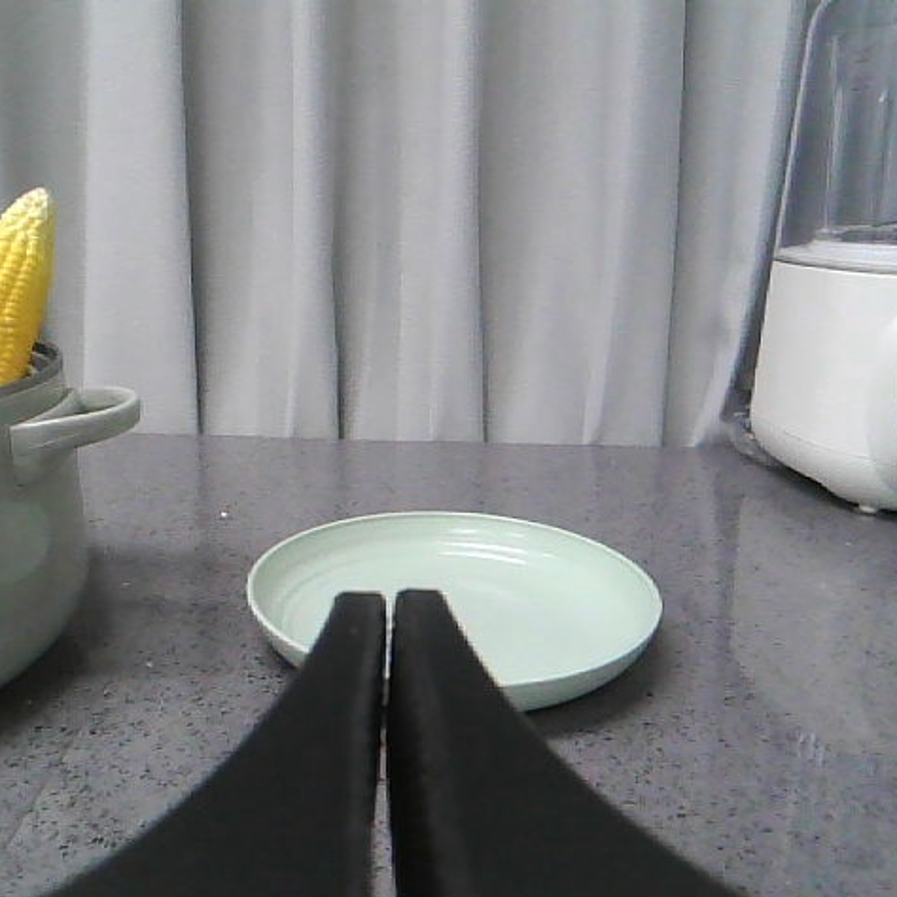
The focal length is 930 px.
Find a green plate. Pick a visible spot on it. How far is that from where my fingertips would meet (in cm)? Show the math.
Where the fingertips would meet: pixel (396, 657), depth ≈ 12.0 cm
Green plate: pixel (525, 597), depth ≈ 48.8 cm
Forward = object depth - fingertip depth = 48.8 - 12.0 = 36.8 cm
Right of the fingertips ≈ 6.7 cm
Down from the fingertips ≈ 6.0 cm
Straight-line distance = sqrt(forward^2 + right^2 + down^2) = sqrt(36.8^2 + 6.7^2 + 6.0^2) = 37.9 cm
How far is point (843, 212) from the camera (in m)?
0.71
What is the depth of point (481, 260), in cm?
79.3
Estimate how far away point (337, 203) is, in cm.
78.3
